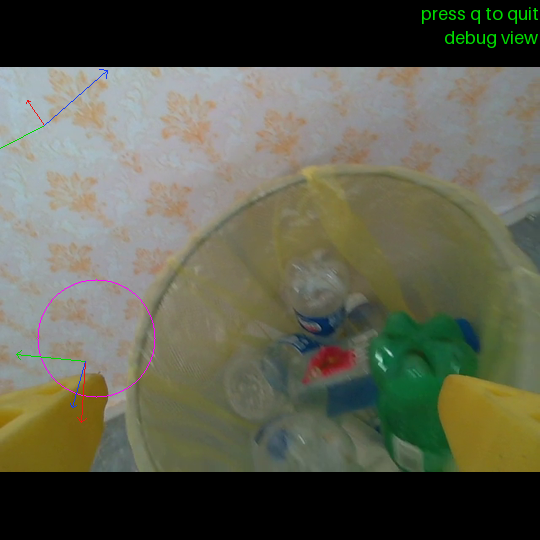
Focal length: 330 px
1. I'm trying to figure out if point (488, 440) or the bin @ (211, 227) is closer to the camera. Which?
Point (488, 440)
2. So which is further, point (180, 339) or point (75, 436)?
Point (180, 339)
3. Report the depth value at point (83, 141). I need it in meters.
0.308m
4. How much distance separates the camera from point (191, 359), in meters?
0.291m
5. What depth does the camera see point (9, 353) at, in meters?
0.475m
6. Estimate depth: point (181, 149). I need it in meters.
0.335m
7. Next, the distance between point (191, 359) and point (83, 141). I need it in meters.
0.227m
